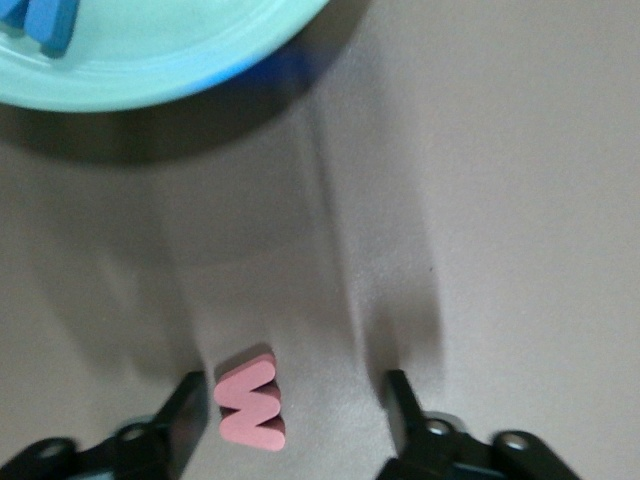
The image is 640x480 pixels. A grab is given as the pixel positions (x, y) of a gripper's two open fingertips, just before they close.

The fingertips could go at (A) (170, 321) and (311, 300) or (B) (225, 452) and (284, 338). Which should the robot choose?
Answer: B

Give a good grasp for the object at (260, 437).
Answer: [[191, 409], [308, 395]]

